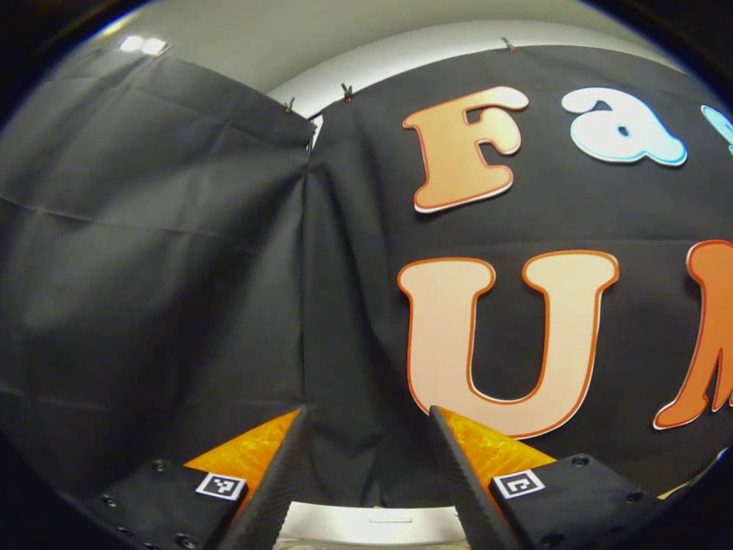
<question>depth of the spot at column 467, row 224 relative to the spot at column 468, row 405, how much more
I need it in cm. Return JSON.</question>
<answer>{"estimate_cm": 8}</answer>
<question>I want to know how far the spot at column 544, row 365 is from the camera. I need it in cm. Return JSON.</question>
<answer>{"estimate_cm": 31}</answer>
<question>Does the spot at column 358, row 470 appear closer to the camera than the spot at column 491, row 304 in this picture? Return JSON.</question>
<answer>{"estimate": false}</answer>
